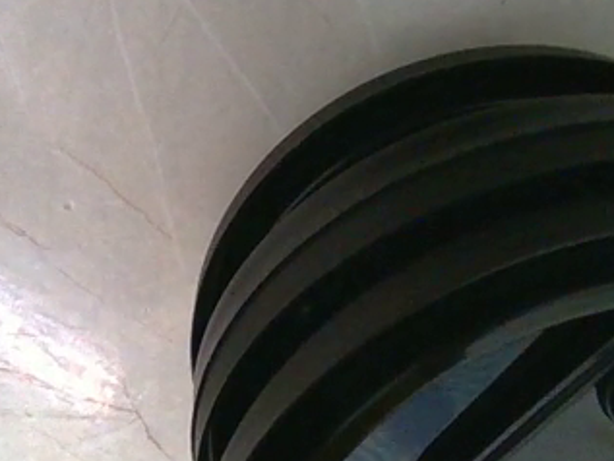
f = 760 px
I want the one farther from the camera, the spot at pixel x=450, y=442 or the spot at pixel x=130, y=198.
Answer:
the spot at pixel x=130, y=198
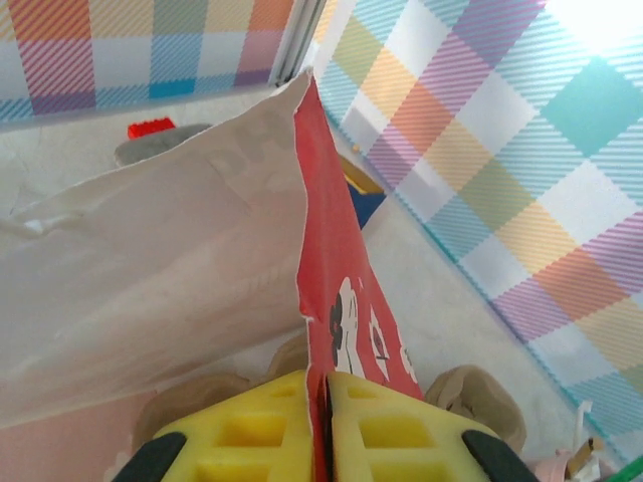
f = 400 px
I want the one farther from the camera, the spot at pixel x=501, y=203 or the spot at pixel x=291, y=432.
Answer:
the spot at pixel x=501, y=203
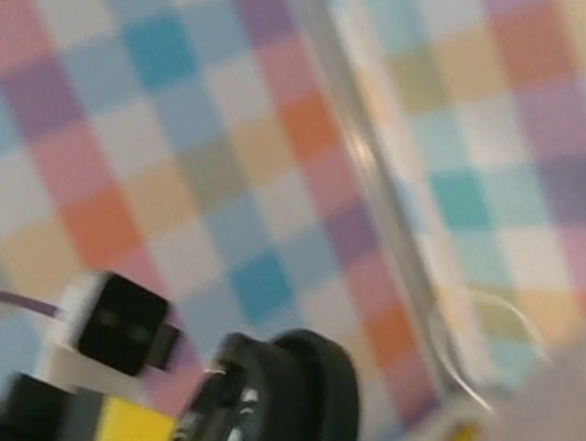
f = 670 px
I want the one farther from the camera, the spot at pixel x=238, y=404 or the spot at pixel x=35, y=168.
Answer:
the spot at pixel x=35, y=168
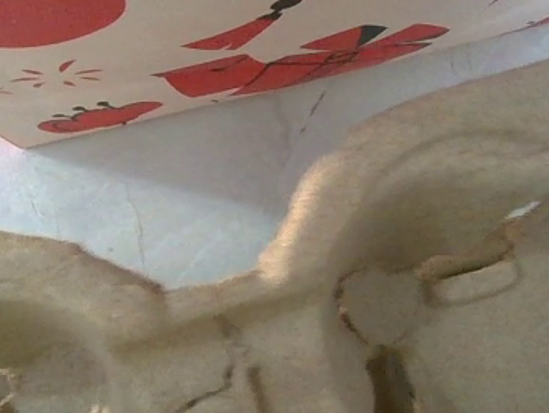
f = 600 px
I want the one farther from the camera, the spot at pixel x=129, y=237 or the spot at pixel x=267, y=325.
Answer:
the spot at pixel x=129, y=237
